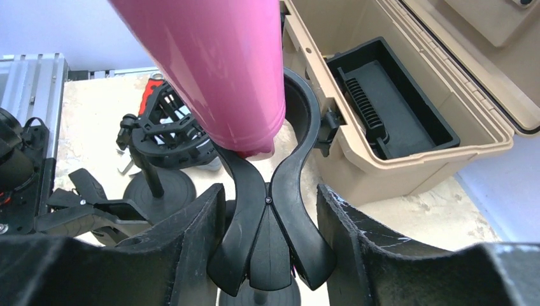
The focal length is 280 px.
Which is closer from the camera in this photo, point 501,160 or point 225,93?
point 225,93

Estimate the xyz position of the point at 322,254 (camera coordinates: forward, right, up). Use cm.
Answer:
(10.5, 1.8, -3.7)

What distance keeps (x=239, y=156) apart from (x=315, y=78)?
1.030 ft

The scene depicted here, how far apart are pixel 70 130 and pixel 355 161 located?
1.611ft

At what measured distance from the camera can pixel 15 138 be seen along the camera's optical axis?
34.8 centimetres

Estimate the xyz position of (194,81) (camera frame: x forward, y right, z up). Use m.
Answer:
(0.070, -0.020, 0.019)

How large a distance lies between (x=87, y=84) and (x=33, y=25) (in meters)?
0.139

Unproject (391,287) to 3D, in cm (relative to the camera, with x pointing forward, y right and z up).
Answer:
(6.1, 2.6, -2.9)

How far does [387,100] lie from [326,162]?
0.200 meters

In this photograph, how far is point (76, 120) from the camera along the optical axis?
1.650ft

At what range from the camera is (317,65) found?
411 millimetres

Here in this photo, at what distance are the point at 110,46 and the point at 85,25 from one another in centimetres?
5.6

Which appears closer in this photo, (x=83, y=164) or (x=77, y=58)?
(x=83, y=164)

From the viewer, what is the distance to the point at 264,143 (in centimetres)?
10.5

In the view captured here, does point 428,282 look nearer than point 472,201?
Yes

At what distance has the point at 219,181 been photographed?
471mm

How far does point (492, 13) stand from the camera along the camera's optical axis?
0.403m

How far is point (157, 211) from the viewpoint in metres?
0.410

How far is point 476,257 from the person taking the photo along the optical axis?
37 mm

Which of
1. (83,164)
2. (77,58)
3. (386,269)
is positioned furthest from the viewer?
(77,58)

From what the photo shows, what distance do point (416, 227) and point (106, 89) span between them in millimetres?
644

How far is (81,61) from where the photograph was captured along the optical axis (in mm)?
599

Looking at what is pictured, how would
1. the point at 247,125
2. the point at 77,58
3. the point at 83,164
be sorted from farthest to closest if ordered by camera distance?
1. the point at 77,58
2. the point at 83,164
3. the point at 247,125
